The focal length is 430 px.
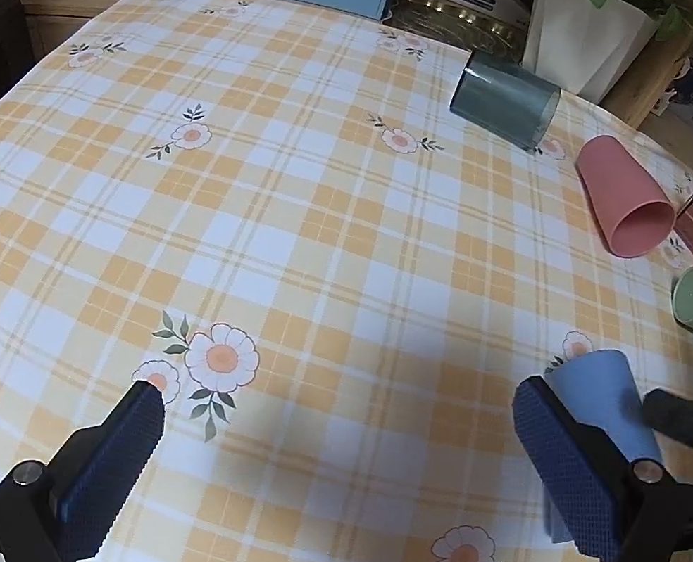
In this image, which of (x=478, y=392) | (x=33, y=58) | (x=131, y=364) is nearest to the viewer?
(x=131, y=364)

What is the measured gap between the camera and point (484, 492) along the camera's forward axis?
207 mm

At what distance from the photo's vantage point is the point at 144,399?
97 millimetres

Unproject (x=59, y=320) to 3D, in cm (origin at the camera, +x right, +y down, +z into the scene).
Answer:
(-15.9, 2.4, 20.2)

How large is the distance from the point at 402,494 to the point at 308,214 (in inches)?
6.93

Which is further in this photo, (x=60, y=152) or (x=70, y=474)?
(x=60, y=152)

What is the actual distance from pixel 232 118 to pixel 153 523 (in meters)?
0.277

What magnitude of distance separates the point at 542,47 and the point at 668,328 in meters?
0.351

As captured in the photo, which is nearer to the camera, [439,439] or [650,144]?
[439,439]

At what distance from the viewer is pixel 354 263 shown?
0.263 m

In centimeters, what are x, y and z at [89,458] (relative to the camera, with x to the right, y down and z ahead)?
(-5.2, 3.7, 7.2)

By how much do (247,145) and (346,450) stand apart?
21.4 centimetres

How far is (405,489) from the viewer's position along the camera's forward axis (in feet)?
0.660

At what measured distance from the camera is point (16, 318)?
195 mm

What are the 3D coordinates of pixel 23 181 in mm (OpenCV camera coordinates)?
(-229, -67, 239)

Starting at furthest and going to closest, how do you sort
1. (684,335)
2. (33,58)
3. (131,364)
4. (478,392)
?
(33,58)
(684,335)
(478,392)
(131,364)

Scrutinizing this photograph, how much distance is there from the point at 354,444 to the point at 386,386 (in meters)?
0.036

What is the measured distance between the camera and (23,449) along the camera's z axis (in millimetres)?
164

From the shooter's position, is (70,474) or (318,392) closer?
(70,474)

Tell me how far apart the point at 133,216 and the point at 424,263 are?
187mm

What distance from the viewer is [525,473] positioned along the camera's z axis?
216mm

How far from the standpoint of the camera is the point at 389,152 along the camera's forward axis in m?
0.322

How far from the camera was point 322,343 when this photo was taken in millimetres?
233
